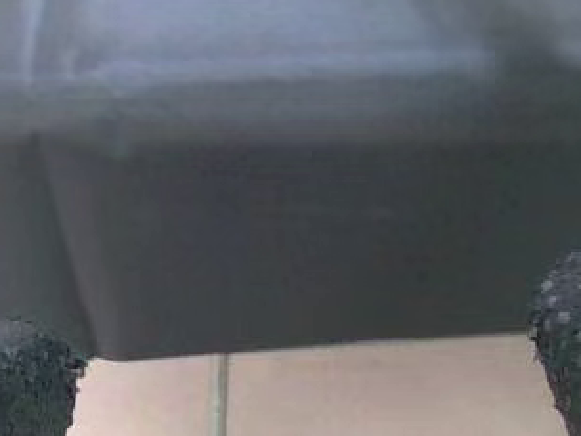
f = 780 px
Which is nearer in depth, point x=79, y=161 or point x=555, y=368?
point x=555, y=368
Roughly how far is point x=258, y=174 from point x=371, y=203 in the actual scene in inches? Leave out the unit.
1.3
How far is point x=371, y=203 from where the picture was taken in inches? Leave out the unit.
8.7
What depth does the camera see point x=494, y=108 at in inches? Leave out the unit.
8.3
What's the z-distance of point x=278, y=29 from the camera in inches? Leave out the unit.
8.7
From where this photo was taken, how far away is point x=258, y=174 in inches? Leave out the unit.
8.4
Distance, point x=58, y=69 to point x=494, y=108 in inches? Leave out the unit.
4.6
